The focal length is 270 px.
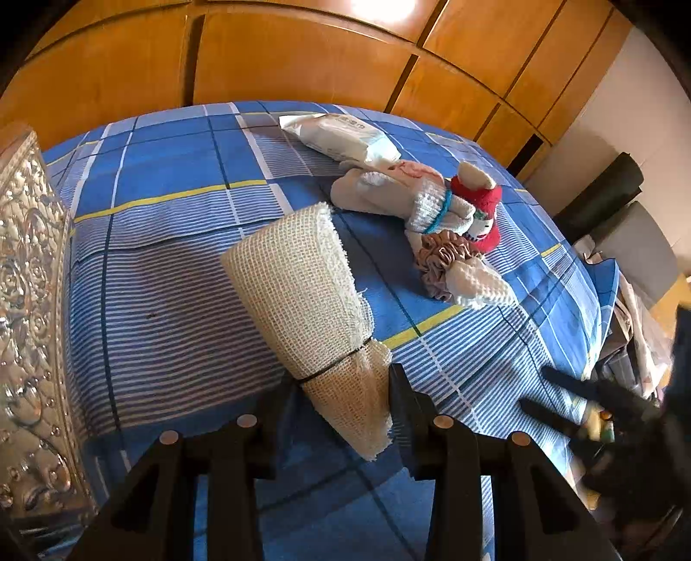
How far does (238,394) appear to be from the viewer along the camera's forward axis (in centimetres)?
11.0

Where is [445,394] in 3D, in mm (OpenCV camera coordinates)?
(60, 55, 144)

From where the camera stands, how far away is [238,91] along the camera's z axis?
28.1 centimetres

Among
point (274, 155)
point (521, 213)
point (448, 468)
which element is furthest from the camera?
point (521, 213)

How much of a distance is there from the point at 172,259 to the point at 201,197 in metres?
0.061

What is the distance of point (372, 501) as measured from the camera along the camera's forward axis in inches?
3.88

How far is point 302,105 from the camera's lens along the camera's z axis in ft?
1.034

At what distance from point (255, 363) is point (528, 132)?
118.1 cm

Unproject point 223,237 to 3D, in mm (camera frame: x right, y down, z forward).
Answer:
(-77, -41, 154)

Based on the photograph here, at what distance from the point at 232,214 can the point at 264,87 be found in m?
0.302

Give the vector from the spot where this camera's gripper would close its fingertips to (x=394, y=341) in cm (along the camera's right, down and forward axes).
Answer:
(3.1, -1.1, 2.4)

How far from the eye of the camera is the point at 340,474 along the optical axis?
10.3 centimetres

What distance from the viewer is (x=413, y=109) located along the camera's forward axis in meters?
0.461

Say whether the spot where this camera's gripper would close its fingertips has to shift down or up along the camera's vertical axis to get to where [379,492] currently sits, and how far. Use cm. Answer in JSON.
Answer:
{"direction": "down", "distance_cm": 5.6}

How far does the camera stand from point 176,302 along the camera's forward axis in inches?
4.76

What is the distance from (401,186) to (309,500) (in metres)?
0.204

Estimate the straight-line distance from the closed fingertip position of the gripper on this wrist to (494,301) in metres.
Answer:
0.102

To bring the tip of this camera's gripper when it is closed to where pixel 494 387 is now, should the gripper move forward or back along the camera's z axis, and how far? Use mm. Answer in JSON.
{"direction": "forward", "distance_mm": 27}

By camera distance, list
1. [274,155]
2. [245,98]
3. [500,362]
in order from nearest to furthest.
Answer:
1. [500,362]
2. [274,155]
3. [245,98]

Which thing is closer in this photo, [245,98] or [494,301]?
[494,301]

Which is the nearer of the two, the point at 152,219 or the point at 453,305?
the point at 152,219

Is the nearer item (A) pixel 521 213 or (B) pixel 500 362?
(B) pixel 500 362

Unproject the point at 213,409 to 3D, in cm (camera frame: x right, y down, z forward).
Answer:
(-5.8, 4.8, 10.1)

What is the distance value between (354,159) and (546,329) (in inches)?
10.18

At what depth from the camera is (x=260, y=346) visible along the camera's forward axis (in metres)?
0.127

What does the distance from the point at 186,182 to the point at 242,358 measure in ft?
0.494

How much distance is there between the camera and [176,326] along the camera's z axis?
11.5 centimetres
